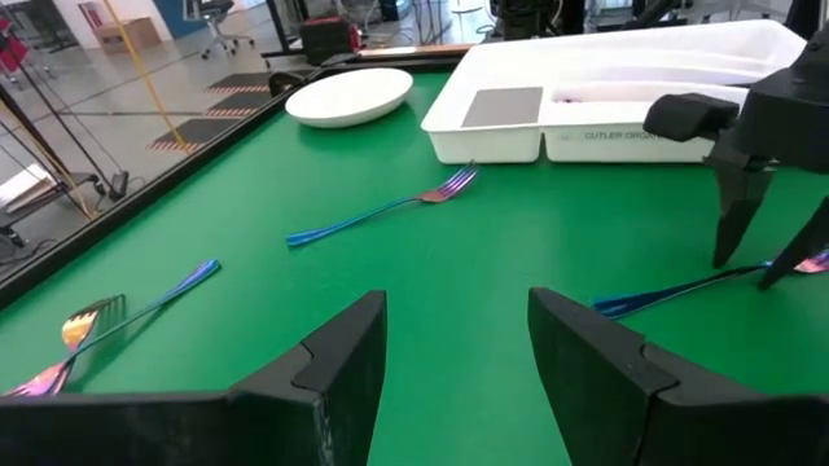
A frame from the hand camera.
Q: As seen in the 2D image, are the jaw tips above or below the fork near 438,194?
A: below
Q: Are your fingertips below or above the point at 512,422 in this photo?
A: above
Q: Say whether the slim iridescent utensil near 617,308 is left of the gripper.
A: nope
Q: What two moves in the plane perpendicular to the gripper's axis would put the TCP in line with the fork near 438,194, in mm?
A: right by 9 millimetres, down by 49 millimetres
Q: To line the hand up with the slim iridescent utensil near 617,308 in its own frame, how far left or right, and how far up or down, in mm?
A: right by 124 millimetres, down by 86 millimetres
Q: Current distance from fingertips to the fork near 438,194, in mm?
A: 326 millimetres
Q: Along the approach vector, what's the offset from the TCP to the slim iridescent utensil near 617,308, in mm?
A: 154 millimetres
